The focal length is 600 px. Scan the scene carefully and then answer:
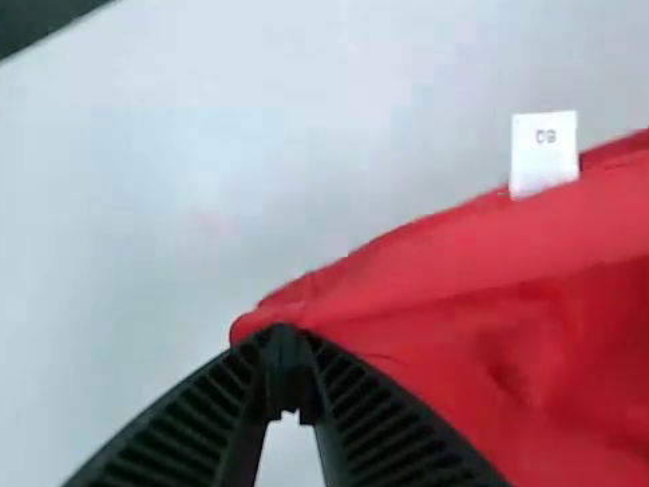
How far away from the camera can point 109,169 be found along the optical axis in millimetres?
366

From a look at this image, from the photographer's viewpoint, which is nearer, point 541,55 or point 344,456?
point 344,456

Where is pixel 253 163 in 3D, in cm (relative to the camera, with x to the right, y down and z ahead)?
(-3.8, -4.3, 32.8)

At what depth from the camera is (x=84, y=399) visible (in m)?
0.34

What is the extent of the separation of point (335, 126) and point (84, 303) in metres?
0.18

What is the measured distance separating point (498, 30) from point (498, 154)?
6.2 centimetres

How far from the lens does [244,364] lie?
4.63 inches

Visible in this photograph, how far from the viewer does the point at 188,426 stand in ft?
0.33

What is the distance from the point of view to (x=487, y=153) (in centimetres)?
28.1

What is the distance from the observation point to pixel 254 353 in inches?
4.88

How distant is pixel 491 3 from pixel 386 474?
0.868ft

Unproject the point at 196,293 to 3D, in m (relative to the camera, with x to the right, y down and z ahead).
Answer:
(-0.069, 0.027, 0.326)

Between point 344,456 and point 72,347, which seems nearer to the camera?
point 344,456

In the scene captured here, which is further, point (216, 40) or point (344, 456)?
point (216, 40)

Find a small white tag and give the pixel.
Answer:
(543, 151)

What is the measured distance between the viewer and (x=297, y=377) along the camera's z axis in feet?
0.40

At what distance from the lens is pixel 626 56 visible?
0.875ft

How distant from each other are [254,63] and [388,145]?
97mm
